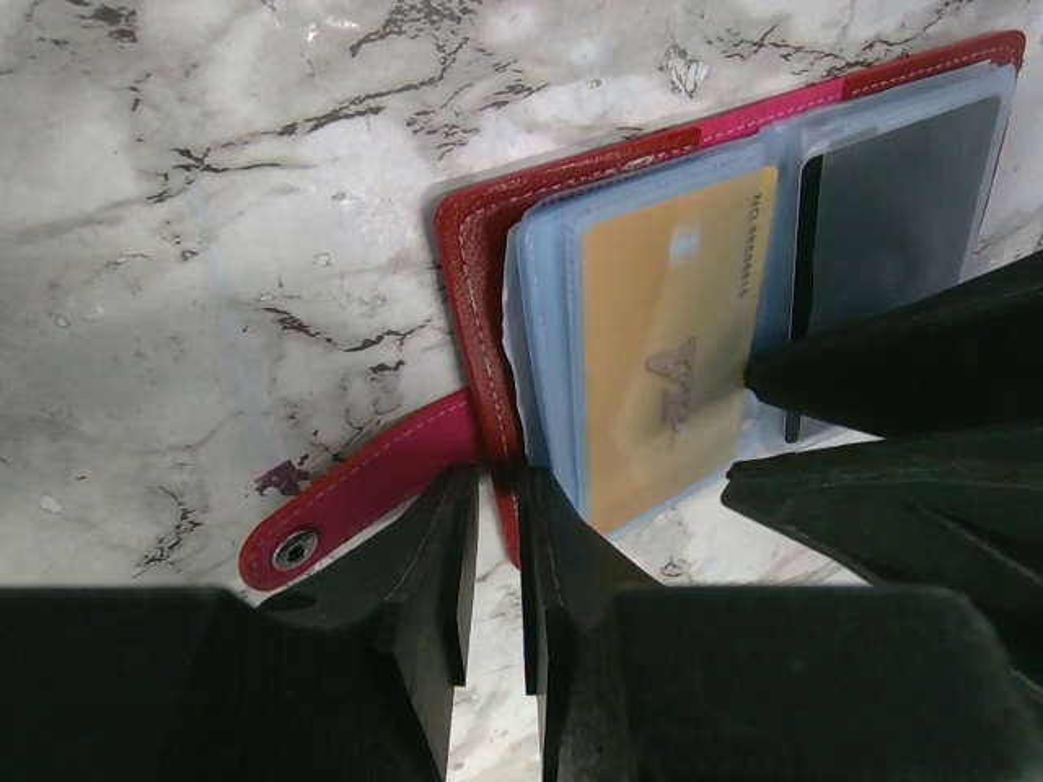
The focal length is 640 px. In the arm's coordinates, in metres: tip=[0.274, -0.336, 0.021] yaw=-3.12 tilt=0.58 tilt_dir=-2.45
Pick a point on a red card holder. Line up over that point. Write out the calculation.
Red card holder: at (468, 427)
Going straight down, the gripper lands at: (496, 478)
Gap right in the image: about -0.005 m
Gap up in the image: about 0.013 m
Image right, in the arm's axes = (cos(yaw), sin(yaw)) = (cos(-3.12), sin(-3.12)) = (-1.000, -0.022)
Image up, in the arm's axes = (-sin(yaw), cos(yaw)) = (0.022, -1.000)
Move = gap right * image right + gap up * image up = -0.005 * (-1.000, -0.022) + 0.013 * (0.022, -1.000) = (0.005, -0.013) m
Goal = tip + move = (0.274, -0.336) + (0.005, -0.013) = (0.279, -0.349) m
Length of the move = sqrt(0.005^2 + (-0.013)^2) = 0.014 m
Already lined up (within 0.02 m)? 0.014 < 0.02, so yes
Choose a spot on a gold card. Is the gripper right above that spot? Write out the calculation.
Gold card: at (675, 267)
Going straight down, the gripper lands at: (496, 478)
Gap right in the image: about 0.039 m
Gap up in the image: about 0.047 m
Image right, in the arm's axes = (cos(yaw), sin(yaw)) = (cos(-3.12), sin(-3.12)) = (-1.000, -0.022)
Image up, in the arm's axes = (-sin(yaw), cos(yaw)) = (0.022, -1.000)
Move = gap right * image right + gap up * image up = 0.039 * (-1.000, -0.022) + 0.047 * (0.022, -1.000) = (-0.038, -0.048) m
Goal = tip + move = (0.274, -0.336) + (-0.038, -0.048) = (0.236, -0.384) m
Length of the move = sqrt((-0.038)^2 + (-0.048)^2) = 0.061 m
Lined up (within 0.02 m)? 0.061 >= 0.02, so no
